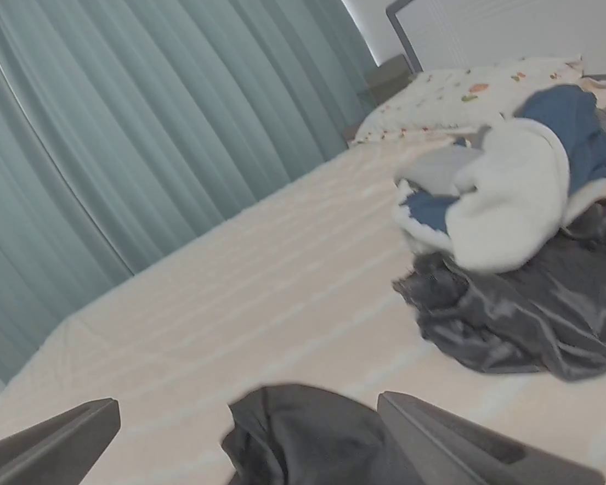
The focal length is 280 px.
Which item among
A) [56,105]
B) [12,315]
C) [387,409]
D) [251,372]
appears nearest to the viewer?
[387,409]

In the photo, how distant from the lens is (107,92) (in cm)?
108.1

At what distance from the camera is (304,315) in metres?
0.349

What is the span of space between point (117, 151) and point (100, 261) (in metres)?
0.612

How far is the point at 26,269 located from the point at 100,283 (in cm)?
51.4

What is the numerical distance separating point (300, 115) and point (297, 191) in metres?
0.660

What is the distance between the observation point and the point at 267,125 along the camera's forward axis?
1.350 metres

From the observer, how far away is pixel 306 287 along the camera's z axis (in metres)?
0.403

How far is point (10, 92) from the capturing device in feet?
2.926

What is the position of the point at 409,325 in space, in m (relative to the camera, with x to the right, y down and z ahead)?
(0.103, 0.077, 0.263)

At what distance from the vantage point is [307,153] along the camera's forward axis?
144.1 cm

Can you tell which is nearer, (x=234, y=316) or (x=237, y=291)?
(x=234, y=316)

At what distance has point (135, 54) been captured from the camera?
3.510 ft

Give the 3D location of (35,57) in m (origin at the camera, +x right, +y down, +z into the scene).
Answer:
(-1.301, -1.006, 0.892)

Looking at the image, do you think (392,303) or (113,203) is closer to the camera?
(392,303)

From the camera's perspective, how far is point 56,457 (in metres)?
0.041

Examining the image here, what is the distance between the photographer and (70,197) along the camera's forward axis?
45.51 inches

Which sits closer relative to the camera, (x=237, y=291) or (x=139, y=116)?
(x=237, y=291)

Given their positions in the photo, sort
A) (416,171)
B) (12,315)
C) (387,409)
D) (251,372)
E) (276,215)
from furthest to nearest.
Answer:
(12,315) > (276,215) > (416,171) > (251,372) > (387,409)

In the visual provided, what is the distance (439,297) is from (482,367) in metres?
0.062

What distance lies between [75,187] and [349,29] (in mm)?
1669

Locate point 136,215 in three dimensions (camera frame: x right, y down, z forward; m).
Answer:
(-0.847, -0.147, 1.293)

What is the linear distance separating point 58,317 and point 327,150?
1.898m
